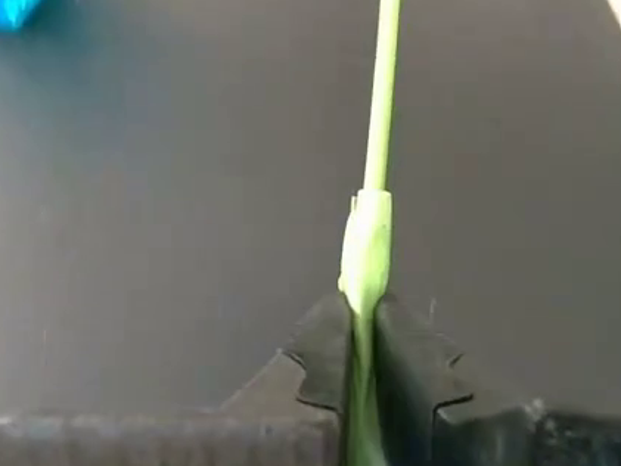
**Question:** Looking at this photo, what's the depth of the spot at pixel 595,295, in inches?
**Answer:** Approx. 6.8 in.

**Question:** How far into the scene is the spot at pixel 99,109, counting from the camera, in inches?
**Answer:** Approx. 7.3 in.

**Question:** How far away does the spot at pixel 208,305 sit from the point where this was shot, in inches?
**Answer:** Approx. 6.4 in.

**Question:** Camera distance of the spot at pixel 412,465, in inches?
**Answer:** Approx. 2.6 in.

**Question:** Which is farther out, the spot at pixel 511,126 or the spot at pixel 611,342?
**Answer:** The spot at pixel 511,126.

